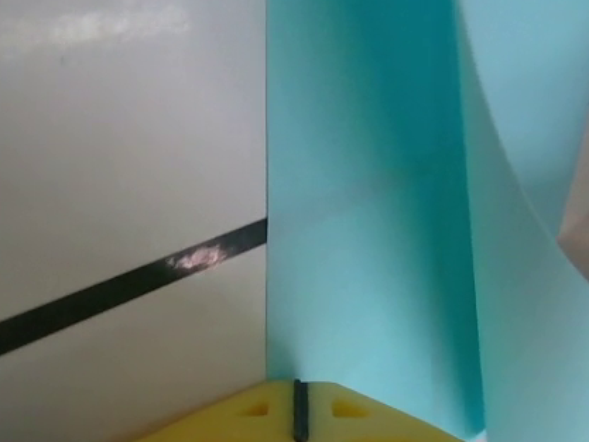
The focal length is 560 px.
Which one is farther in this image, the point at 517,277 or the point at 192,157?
the point at 517,277

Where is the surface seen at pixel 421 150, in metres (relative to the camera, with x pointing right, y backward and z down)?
(0.023, -0.102, -0.013)

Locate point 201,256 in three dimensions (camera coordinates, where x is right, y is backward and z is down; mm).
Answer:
(-13, -76, 5)

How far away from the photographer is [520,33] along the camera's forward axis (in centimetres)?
11.6

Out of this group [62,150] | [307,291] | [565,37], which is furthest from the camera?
[565,37]

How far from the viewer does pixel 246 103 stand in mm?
75

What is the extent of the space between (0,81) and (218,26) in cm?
2.7

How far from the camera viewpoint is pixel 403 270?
0.11m

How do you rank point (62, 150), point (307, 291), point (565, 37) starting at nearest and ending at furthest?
1. point (62, 150)
2. point (307, 291)
3. point (565, 37)

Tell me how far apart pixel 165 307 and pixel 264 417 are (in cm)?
2.1

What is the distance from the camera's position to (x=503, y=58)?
114 mm

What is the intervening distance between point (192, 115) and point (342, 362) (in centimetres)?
5.5

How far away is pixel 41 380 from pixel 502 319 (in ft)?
0.25

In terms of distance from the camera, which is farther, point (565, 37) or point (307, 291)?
point (565, 37)

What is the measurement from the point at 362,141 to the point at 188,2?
0.04m

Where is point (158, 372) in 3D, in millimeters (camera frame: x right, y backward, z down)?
(-18, -76, 21)

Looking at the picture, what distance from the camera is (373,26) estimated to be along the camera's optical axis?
86mm

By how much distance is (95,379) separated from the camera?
7.0 cm

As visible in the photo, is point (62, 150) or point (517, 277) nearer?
point (62, 150)

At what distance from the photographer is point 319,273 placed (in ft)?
0.30

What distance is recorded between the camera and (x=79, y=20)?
0.06 metres

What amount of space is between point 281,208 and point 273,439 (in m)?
0.03

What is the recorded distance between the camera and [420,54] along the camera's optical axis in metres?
0.10
